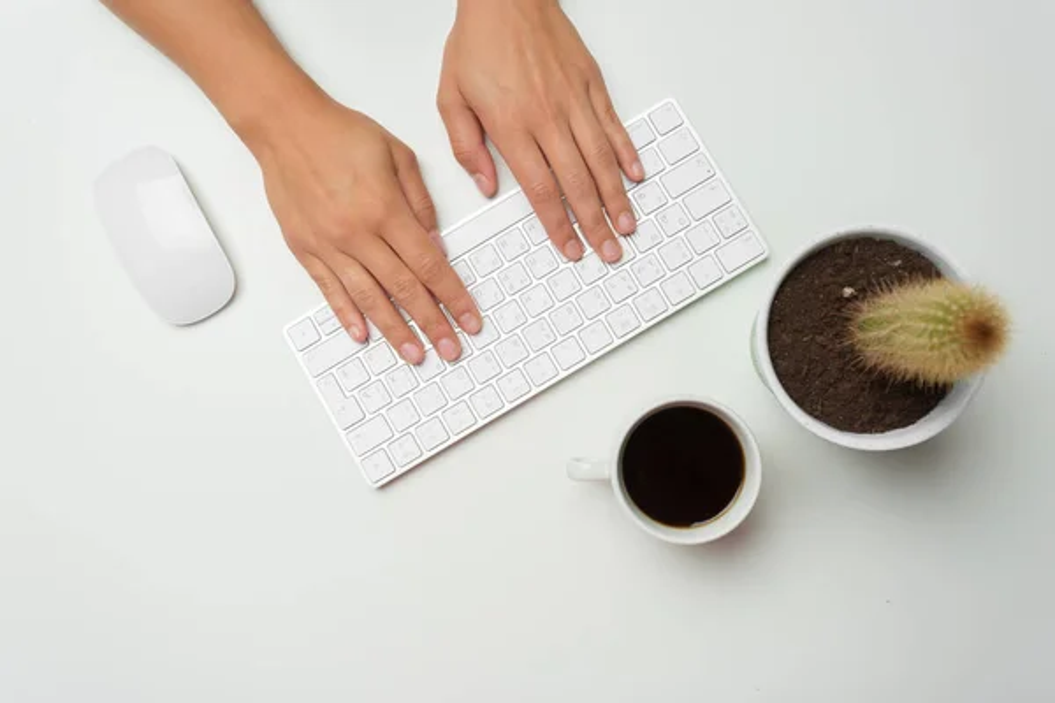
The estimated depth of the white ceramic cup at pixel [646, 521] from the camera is 24in.
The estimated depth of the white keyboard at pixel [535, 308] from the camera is 27in.
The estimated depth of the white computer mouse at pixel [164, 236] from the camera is 28in.
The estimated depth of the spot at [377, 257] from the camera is 28in.
